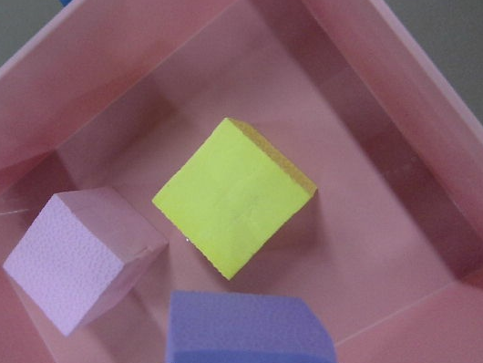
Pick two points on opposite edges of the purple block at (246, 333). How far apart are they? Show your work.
Physical span ≈ 4.5 cm
Edge pixels: (168, 333), (327, 333)
Span in pixels = 327 - 168 = 159 px
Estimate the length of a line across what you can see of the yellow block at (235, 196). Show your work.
Physical span ≈ 5.9 cm
Edge pixels: (193, 154), (273, 234)
Span in pixels = √((273 - 193)² + (234 - 154)²) = 113 px
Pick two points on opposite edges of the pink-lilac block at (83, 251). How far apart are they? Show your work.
Physical span ≈ 8.4 cm
Edge pixels: (36, 305), (126, 203)
Span in pixels = √((126 - 36)² + (305 - 203)²) = 136 px
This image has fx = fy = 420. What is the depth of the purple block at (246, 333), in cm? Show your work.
Distance from the camera = focal length · physical span / span in pixels = 420 · 4.5 / 159 = 11.9 cm
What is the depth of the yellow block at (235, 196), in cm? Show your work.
Distance from the camera = focal length · physical span / span in pixels = 420 · 5.9 / 113 = 21.9 cm
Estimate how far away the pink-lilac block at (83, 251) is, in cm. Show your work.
Distance from the camera = focal length · physical span / span in pixels = 420 · 8.4 / 136 = 25.9 cm
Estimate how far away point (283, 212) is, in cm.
21.2
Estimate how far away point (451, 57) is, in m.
0.24
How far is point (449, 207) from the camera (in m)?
0.25
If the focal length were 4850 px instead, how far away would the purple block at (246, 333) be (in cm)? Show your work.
Distance from the camera = focal length · physical span / span in pixels = 4850 · 4.5 / 159 = 137.3 cm
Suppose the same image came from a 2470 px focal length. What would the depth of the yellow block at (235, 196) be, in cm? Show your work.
Distance from the camera = focal length · physical span / span in pixels = 2470 · 5.9 / 113 = 129.0 cm
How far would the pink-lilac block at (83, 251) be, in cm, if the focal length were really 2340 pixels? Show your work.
Distance from the camera = focal length · physical span / span in pixels = 2340 · 8.4 / 136 = 144.5 cm
